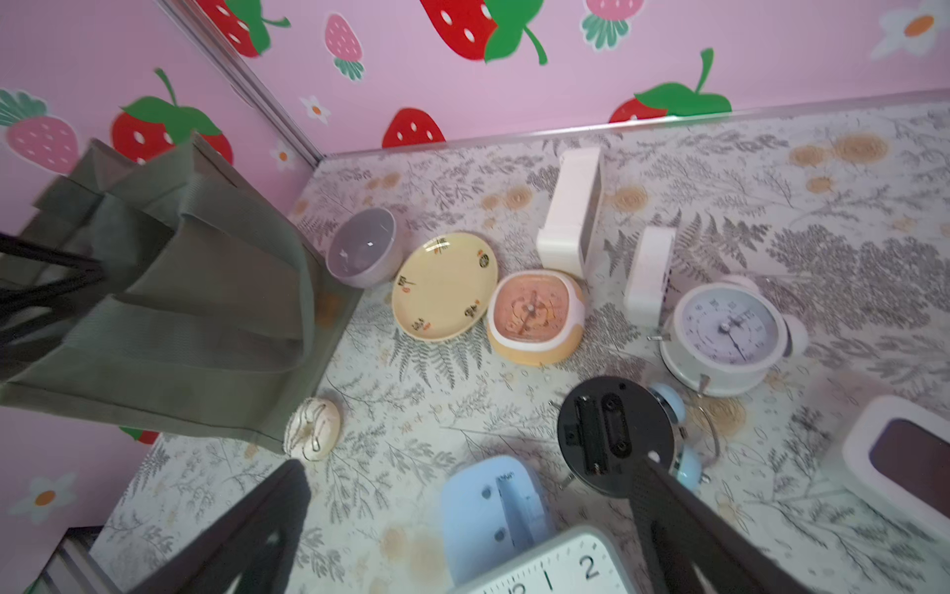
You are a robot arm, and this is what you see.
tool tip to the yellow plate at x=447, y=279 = 36.9 centimeters
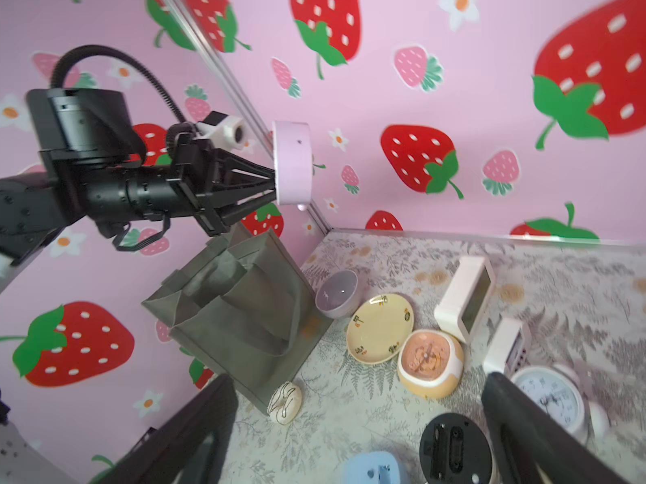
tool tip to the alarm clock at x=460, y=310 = 37.9 centimeters
